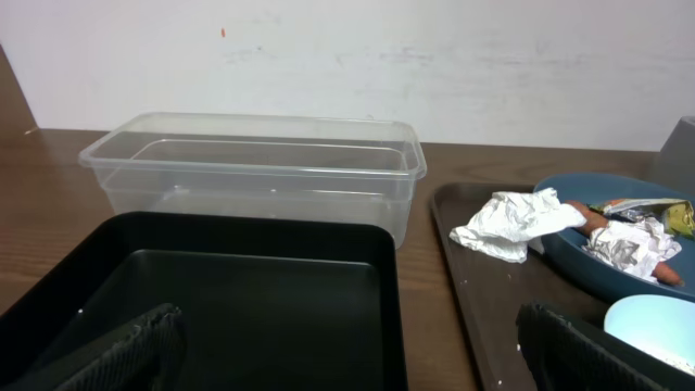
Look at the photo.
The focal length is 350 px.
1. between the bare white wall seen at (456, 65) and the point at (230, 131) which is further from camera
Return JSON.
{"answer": "bare white wall seen at (456, 65)"}
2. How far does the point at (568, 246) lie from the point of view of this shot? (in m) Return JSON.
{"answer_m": 0.325}
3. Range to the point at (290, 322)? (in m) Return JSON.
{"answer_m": 0.286}
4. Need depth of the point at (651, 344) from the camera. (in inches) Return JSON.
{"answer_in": 10.2}
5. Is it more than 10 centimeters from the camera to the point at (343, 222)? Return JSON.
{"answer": true}
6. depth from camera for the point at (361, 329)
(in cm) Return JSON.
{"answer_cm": 28.3}
